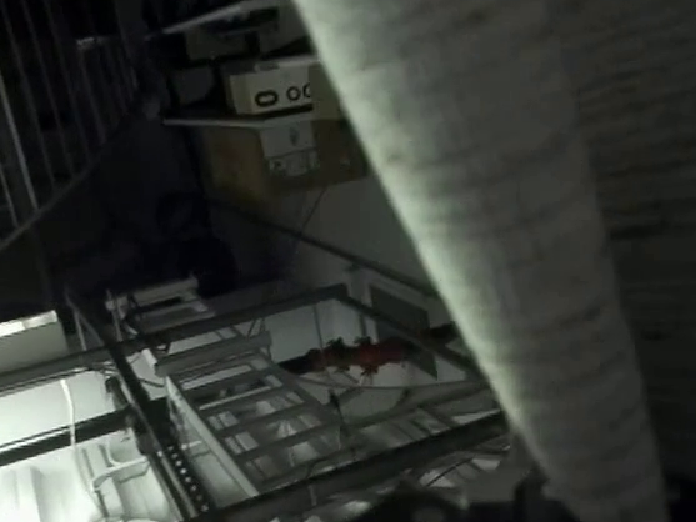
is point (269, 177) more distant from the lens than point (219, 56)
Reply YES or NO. NO.
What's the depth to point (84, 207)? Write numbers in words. Four hundred sixty-seven centimetres.
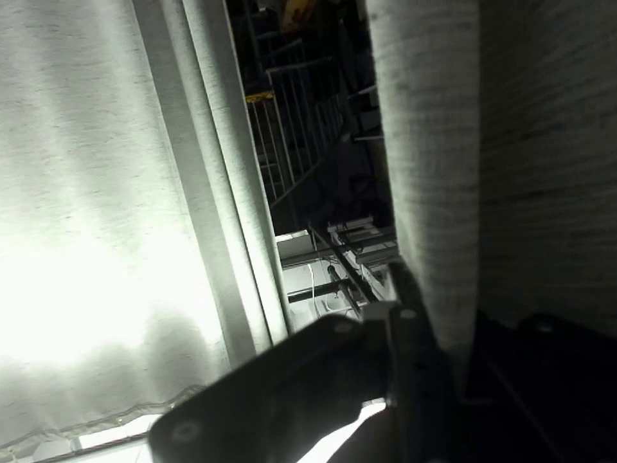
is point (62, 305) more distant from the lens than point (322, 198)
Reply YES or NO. NO.
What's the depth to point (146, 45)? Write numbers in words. One hundred eighteen centimetres.
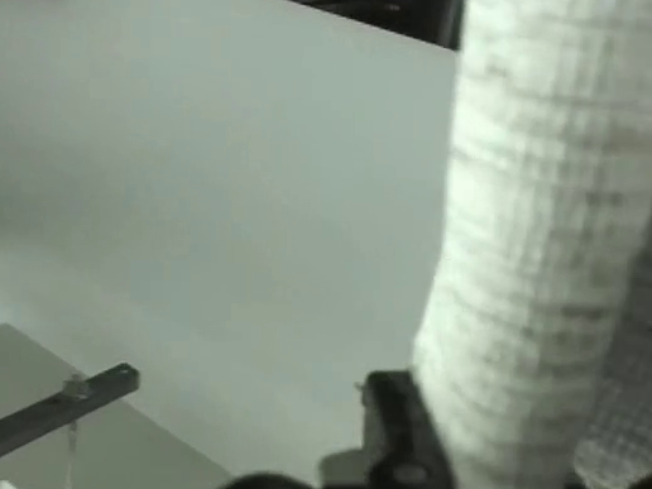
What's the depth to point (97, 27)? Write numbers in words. One hundred ninety-one centimetres.
